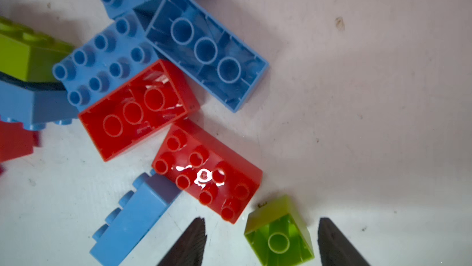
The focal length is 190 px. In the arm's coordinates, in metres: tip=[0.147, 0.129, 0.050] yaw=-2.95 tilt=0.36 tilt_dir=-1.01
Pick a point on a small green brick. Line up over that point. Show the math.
Small green brick: pixel (278, 241)
Spot straight below the gripper: (265, 186)
Gap right in the picture ≈ 0.010 m
Gap up in the picture ≈ -0.024 m
Picture right, in the arm's axes = (cos(yaw), sin(yaw)) = (cos(-2.95), sin(-2.95)) = (-0.982, -0.190)
Picture up, in the arm's axes = (-sin(yaw), cos(yaw)) = (0.190, -0.982)
Move = gap right × picture right + gap up × picture up = 0.010 × (-0.982, -0.190) + (-0.024) × (0.190, -0.982) = (-0.014, 0.022) m
Goal = tip + move = (0.147, 0.129) + (-0.014, 0.022) = (0.133, 0.151) m
Length of the move = √((-0.014)² + 0.022²) = 0.026 m
Already lined up (within 0.02 m)? 0.026 ≥ 0.02, so no
